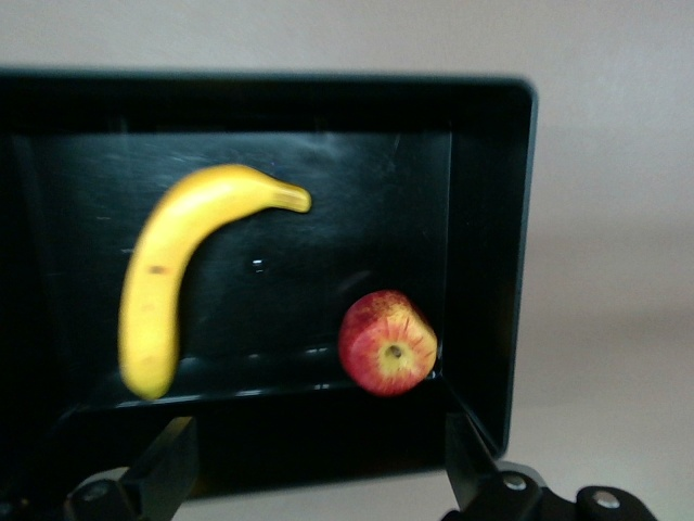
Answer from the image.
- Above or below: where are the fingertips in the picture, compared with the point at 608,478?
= Above
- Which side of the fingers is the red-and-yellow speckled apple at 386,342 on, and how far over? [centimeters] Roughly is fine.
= right 3
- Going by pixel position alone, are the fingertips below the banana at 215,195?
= Yes
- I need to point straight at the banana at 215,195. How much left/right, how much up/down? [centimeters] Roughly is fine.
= left 8, up 10
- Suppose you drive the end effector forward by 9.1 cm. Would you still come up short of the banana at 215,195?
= Yes
